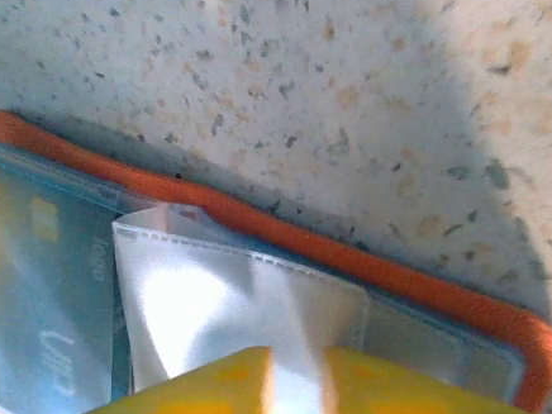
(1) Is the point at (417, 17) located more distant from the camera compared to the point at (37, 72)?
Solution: no
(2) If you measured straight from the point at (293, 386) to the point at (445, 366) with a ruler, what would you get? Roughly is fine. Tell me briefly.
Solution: ~29 millimetres
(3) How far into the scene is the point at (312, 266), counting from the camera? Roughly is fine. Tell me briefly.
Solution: 93 millimetres or so.
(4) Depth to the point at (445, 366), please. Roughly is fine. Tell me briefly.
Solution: Somewhere near 84 millimetres.
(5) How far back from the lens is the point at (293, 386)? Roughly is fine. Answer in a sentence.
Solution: I'd estimate 96 millimetres.
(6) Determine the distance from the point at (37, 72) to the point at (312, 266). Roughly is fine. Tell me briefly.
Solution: 88 millimetres or so.
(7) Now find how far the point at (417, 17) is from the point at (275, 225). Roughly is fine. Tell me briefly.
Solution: About 47 millimetres, straight-line.
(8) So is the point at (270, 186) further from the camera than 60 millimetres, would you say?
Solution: yes
